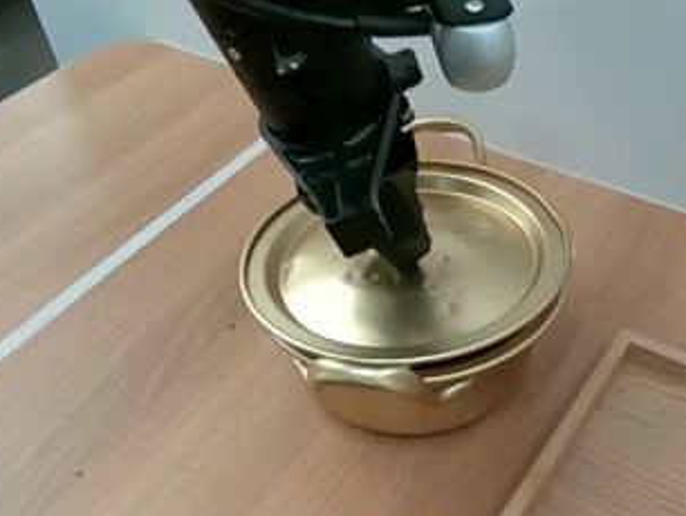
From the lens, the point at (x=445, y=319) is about 41.6 centimeters away.
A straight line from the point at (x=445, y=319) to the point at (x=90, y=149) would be 38.1 centimeters long.
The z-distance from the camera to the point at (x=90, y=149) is 69.7 centimeters.
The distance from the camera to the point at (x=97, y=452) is 47.6 centimeters.
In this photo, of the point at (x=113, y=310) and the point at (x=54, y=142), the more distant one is the point at (x=54, y=142).
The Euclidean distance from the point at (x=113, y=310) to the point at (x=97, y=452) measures 10.9 centimeters.
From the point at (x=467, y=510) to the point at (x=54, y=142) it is 45.1 centimeters.
